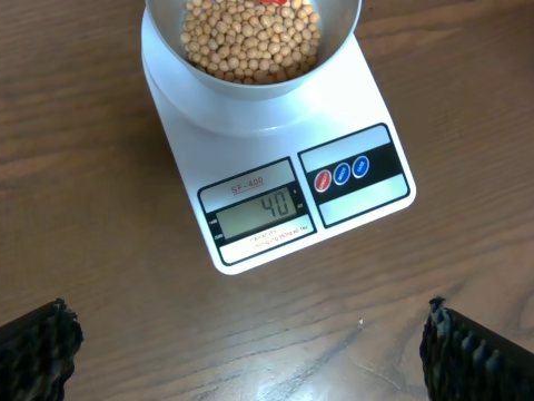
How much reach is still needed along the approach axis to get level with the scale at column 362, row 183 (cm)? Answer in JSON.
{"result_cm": 16.6}
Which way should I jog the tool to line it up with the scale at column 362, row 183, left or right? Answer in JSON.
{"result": "right"}
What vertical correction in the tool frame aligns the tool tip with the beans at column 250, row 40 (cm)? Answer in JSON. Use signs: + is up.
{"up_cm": 6.3}
